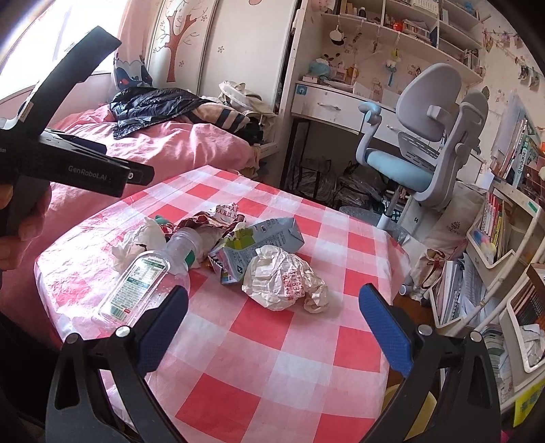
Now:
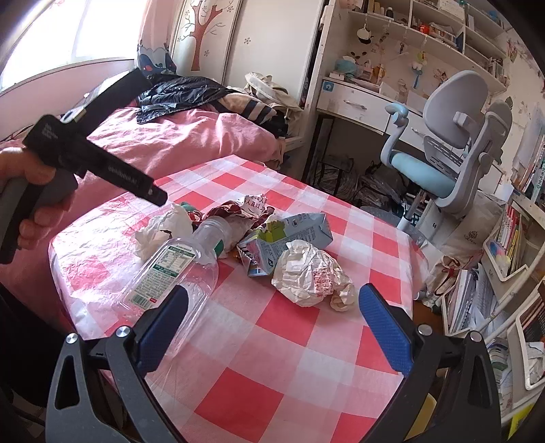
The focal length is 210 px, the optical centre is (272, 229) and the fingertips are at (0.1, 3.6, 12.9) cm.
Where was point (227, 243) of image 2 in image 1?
[198, 253]
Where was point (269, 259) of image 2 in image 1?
[238, 266]
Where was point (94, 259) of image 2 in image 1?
[76, 276]
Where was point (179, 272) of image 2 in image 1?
[150, 283]
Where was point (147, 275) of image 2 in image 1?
[122, 288]
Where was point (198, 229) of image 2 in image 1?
[169, 241]
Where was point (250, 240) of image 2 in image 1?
[219, 248]
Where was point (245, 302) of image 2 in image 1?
[218, 309]
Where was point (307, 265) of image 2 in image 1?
[276, 270]
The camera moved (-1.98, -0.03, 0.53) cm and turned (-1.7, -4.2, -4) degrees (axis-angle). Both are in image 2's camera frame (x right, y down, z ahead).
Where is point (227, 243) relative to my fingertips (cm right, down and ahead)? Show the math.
In image 1: (198, 253)
Lens distortion: too large to triangulate
Depth by eye ≈ 24.5 cm
Right of the camera ≈ -5.3 cm
Down from the camera ≈ 1.8 cm
From the fingertips = (right, down, depth) - fingertips = (-5.3, 1.8, 24.5) - (0.1, 3.6, 12.9) = (-5.4, -1.8, 11.6) cm
Between the fingers? no
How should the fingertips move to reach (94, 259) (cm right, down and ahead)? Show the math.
In image 1: (76, 276)
Lens distortion: too large to triangulate
Depth by eye ≈ 19.5 cm
Right of the camera ≈ -22.8 cm
Down from the camera ≈ 3.9 cm
From the fingertips = (right, down, depth) - fingertips = (-22.8, 3.9, 19.5) - (0.1, 3.6, 12.9) = (-22.9, 0.3, 6.6) cm
Between the fingers? no
